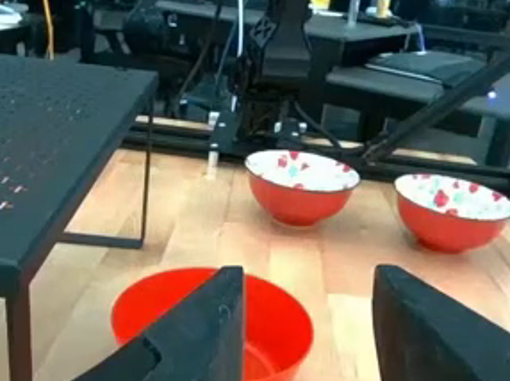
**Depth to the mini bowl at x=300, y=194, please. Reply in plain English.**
The mini bowl at x=300, y=194 sits about 55.5 centimetres away.

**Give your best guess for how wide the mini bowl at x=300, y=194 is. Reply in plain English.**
It measures about 11.0 centimetres.

